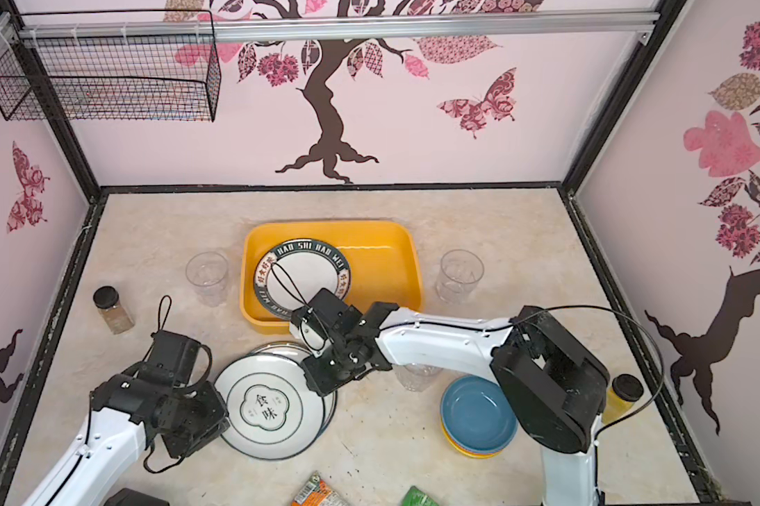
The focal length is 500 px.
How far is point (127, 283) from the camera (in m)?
1.08
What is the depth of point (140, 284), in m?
1.07
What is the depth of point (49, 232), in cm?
107.7
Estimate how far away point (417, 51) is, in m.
1.01
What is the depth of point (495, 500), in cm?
80.2
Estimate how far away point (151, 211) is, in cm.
120.3
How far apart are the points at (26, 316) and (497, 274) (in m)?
0.94
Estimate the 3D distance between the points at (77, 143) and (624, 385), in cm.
118.9
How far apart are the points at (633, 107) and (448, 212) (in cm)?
43.1
